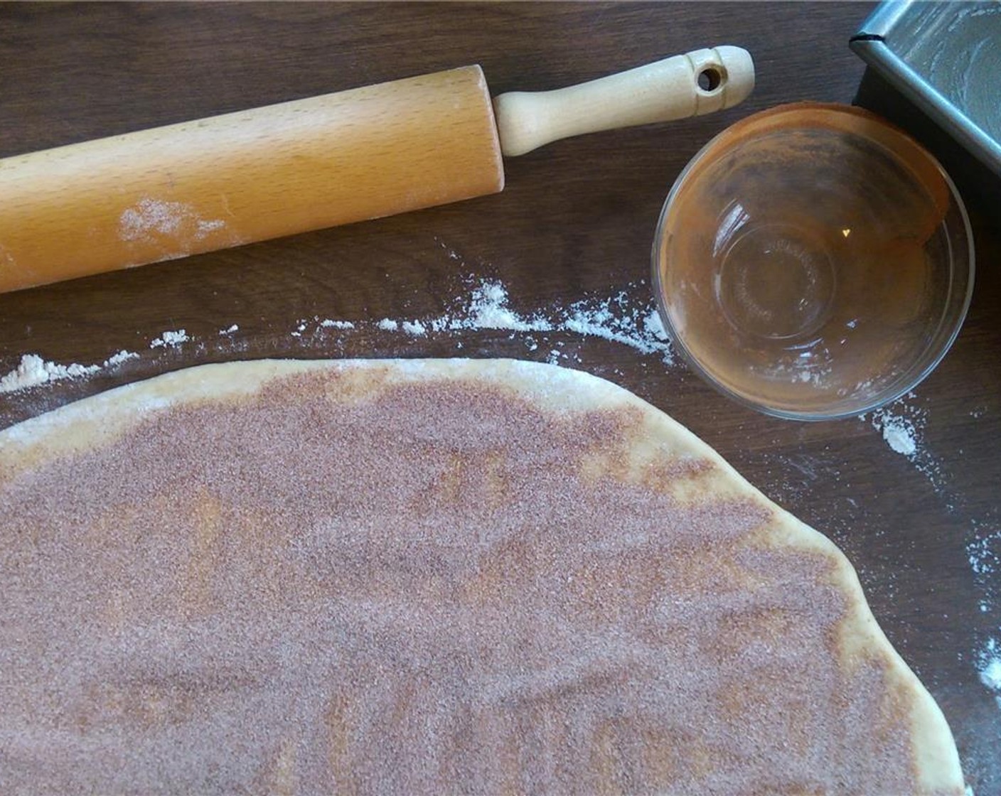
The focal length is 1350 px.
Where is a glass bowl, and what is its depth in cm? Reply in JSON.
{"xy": [812, 262], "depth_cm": 56.1}
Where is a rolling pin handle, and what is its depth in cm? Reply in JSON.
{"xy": [625, 99], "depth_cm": 53.0}
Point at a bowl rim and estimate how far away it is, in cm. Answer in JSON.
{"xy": [816, 116], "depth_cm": 53.6}
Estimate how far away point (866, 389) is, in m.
0.547
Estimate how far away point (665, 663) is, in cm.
55.8
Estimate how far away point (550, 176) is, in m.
0.572
